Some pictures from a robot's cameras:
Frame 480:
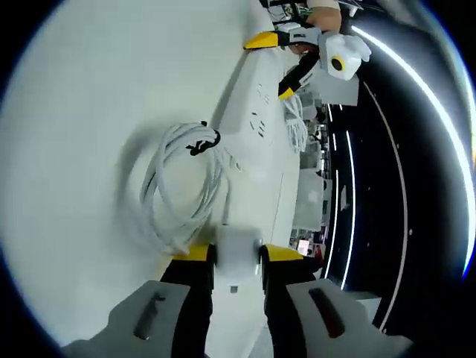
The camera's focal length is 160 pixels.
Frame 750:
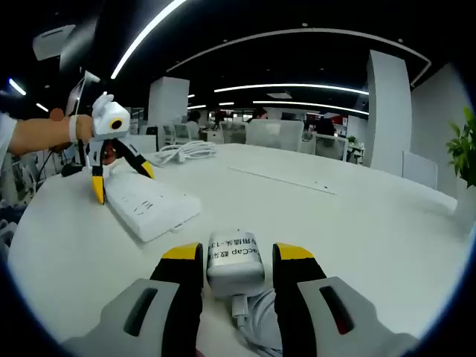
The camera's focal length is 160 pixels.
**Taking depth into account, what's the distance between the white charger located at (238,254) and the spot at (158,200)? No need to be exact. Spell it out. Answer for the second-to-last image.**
Sixty-seven millimetres

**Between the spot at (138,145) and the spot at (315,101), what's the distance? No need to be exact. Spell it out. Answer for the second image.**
Five thousand one hundred twenty-five millimetres

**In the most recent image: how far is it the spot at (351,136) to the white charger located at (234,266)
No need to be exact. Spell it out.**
Five thousand four hundred forty-one millimetres

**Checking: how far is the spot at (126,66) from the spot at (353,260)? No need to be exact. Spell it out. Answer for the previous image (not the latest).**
Five thousand one hundred forty-four millimetres

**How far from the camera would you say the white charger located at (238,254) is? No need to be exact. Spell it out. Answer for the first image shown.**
One hundred five millimetres

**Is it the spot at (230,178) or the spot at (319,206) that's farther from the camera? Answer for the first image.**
The spot at (319,206)

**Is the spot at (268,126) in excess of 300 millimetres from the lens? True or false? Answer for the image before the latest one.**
False

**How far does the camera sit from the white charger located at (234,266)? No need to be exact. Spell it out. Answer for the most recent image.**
Eighty-three millimetres

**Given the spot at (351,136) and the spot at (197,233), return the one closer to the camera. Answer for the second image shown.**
The spot at (197,233)

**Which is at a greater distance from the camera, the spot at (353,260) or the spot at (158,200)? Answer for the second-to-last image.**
The spot at (353,260)

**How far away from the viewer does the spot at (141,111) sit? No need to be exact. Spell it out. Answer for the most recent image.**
Four thousand six hundred eight millimetres

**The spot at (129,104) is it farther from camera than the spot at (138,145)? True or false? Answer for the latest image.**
True

